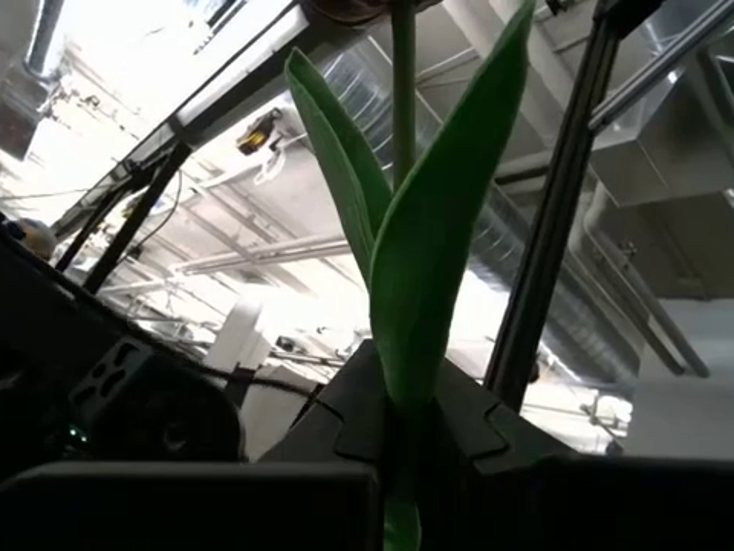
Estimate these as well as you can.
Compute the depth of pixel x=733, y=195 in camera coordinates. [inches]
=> 69.9 in
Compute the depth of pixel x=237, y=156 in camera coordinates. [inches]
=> 141.9 in
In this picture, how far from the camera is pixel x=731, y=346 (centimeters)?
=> 276.5 cm
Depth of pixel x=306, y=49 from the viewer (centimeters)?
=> 162.2 cm
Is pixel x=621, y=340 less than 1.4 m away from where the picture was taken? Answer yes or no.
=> no
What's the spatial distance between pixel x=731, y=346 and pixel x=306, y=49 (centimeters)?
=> 273.1 cm
